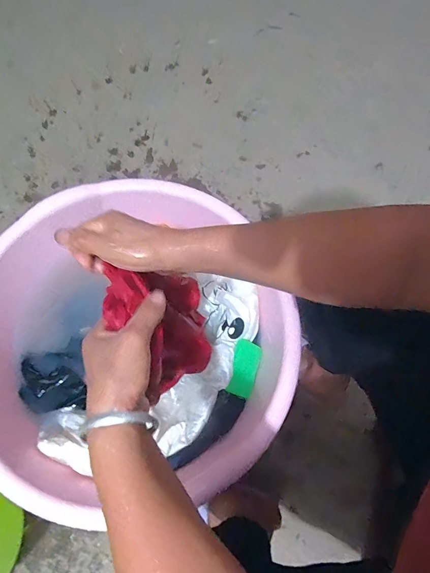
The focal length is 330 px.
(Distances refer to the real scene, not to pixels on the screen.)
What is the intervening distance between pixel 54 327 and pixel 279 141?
2.523 ft

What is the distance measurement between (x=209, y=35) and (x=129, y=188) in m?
0.76

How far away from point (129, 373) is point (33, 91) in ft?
3.33

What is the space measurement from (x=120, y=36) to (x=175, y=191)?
776 mm

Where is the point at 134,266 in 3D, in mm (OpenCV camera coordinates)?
(-80, -20, 327)

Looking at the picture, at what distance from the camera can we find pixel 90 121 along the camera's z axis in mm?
957

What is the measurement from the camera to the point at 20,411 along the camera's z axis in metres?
0.58

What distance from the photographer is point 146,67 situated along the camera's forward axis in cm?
100.1

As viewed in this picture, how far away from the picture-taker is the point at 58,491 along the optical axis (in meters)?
0.49

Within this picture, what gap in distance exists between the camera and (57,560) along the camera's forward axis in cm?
61.0

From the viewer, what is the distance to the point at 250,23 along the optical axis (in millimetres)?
1086

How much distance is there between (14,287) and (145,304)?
42.4cm

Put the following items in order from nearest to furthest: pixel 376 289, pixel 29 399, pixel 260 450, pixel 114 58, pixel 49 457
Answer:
pixel 376 289
pixel 260 450
pixel 49 457
pixel 29 399
pixel 114 58

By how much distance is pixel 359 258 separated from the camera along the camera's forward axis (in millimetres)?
298

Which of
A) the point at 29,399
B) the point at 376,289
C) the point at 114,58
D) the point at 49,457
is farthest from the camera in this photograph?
the point at 114,58

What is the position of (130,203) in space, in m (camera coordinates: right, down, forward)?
(-0.167, -0.164, 0.646)

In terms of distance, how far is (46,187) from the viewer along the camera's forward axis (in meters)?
0.87

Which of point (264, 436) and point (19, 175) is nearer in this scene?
point (264, 436)

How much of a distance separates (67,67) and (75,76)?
1.28 inches

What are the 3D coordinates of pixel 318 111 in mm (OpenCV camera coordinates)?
(323, -544, 1019)

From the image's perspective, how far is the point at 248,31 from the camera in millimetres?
1111

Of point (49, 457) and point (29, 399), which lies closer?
point (49, 457)

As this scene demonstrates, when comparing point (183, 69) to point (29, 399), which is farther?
point (183, 69)
